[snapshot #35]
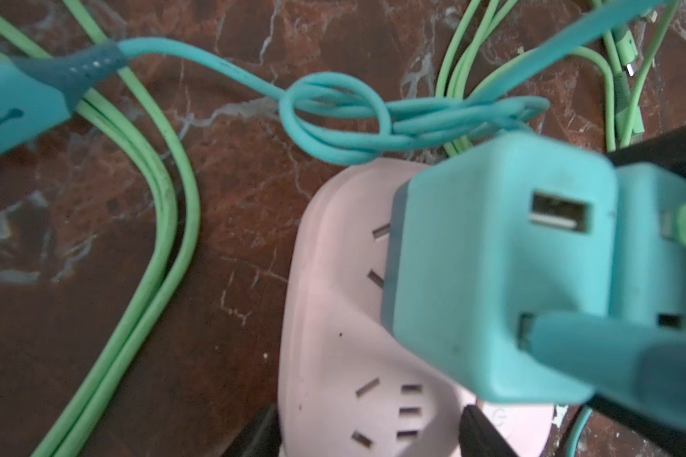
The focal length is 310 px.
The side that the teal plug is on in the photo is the right.
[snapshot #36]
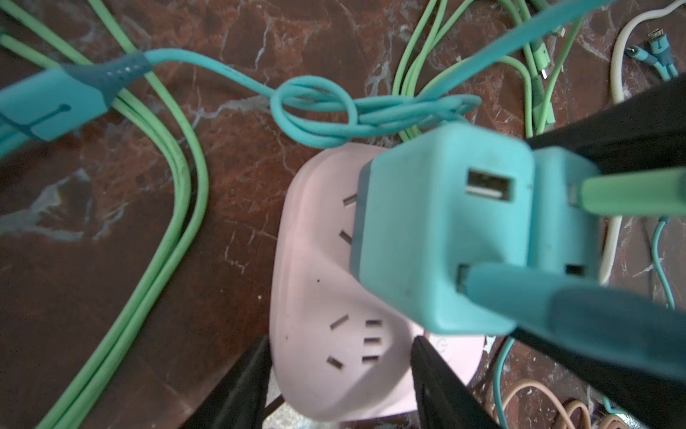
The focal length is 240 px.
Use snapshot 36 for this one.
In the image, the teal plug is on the right.
